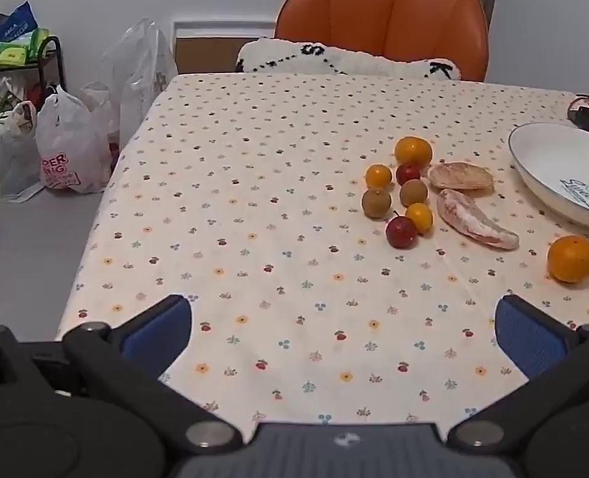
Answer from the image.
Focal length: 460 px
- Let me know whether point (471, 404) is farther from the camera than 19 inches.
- No.
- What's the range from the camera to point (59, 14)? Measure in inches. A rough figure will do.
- The depth is 62 inches.
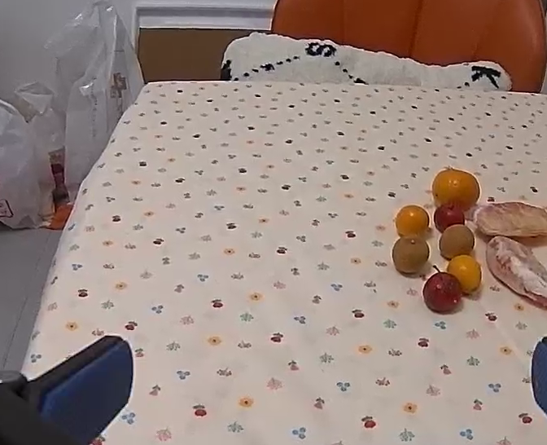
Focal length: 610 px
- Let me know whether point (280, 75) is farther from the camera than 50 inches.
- No.
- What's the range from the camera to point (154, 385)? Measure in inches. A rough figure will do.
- The depth is 13 inches.
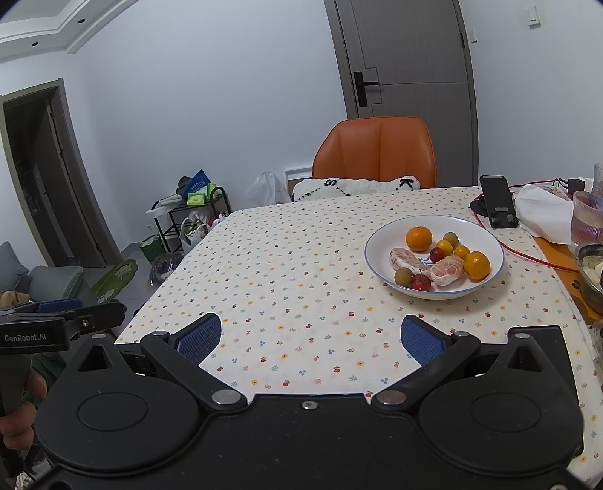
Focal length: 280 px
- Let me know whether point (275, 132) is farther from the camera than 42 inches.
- Yes.
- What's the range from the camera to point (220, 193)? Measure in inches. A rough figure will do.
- The depth is 80 inches.
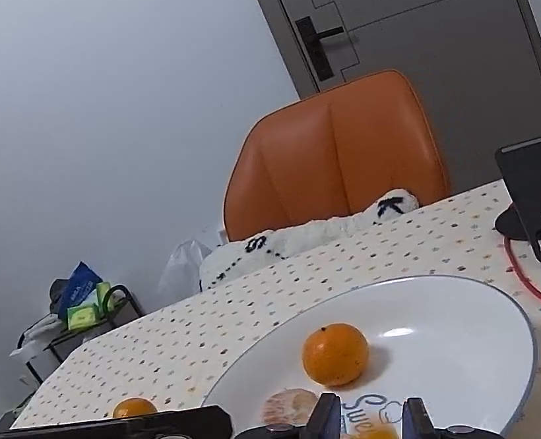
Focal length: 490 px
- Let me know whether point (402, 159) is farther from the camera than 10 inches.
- Yes.
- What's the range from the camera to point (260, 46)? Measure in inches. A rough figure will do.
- The depth is 67 inches.
